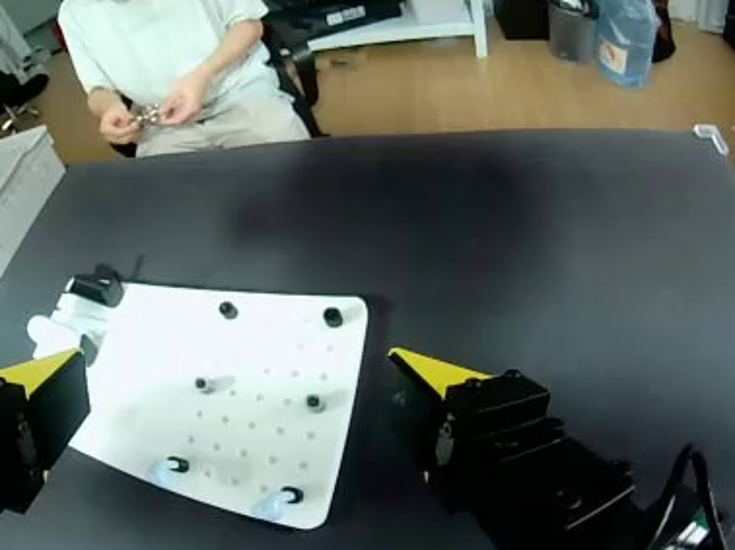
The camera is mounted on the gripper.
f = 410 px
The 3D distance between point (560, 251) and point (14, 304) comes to 55 centimetres.
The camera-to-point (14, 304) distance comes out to 34 centimetres.
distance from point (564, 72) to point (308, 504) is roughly 189 centimetres
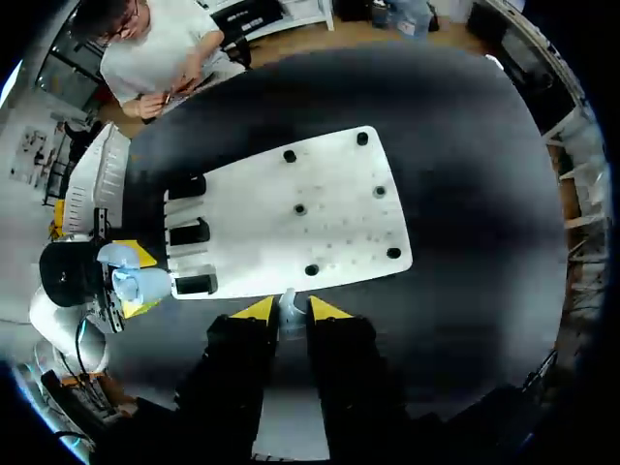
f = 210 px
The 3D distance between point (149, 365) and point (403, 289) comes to 45 centimetres.
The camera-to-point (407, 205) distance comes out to 19 centimetres.
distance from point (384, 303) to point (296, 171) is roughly 17 centimetres
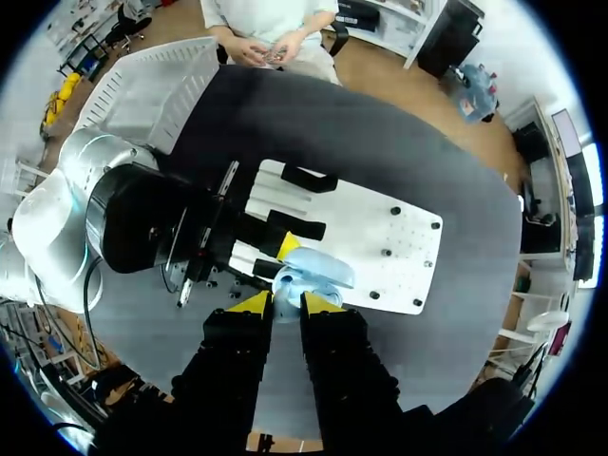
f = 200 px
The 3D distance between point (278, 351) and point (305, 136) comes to 32 centimetres.
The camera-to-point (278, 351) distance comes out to 24 centimetres.
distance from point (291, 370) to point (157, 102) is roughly 47 centimetres
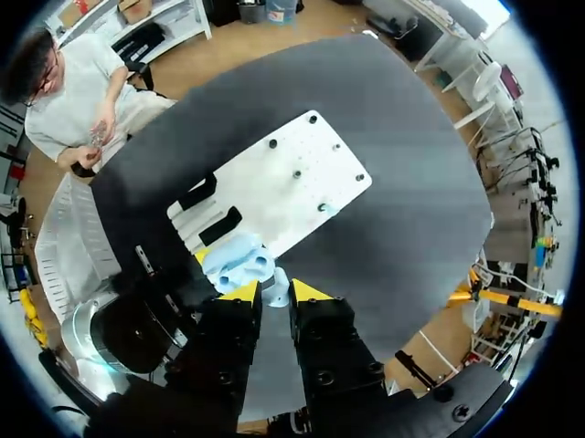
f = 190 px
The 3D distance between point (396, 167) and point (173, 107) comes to 44 centimetres.
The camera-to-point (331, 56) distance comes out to 32 centimetres.
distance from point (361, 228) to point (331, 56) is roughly 38 centimetres
